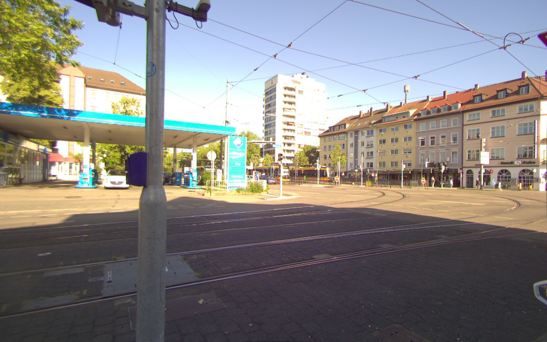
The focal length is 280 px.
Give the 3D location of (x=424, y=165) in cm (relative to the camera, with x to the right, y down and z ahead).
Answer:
(3224, -158, 6061)

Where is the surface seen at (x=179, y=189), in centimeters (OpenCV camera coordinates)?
(-702, 119, 2053)

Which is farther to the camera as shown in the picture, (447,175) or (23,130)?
(447,175)

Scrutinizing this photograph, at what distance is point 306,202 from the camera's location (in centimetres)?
1346

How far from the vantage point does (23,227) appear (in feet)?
22.0

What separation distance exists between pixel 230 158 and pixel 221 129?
16.3ft

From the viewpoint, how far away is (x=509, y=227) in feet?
25.2

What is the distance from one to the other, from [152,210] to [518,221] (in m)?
12.0

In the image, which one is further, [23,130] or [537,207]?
[23,130]

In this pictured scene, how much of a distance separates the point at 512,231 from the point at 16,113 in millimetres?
24584

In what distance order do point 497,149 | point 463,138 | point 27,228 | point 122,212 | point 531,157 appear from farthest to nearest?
1. point 463,138
2. point 497,149
3. point 531,157
4. point 122,212
5. point 27,228

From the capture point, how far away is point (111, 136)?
28.3m

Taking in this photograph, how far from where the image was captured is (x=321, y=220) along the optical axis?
27.0 ft

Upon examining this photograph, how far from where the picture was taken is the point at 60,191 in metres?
16.0

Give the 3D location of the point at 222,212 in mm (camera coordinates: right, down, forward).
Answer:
(-1872, 1318, 9850)

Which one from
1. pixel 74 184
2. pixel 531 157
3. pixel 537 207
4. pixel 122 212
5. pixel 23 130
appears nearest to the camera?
pixel 122 212

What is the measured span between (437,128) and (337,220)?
60.9 metres

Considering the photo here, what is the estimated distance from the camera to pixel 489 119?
50.8m

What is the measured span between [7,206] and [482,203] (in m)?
21.4

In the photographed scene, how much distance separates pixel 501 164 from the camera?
161 ft

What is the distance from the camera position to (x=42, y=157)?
123 feet

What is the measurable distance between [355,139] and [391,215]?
2839 inches

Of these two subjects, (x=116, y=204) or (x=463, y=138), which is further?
(x=463, y=138)
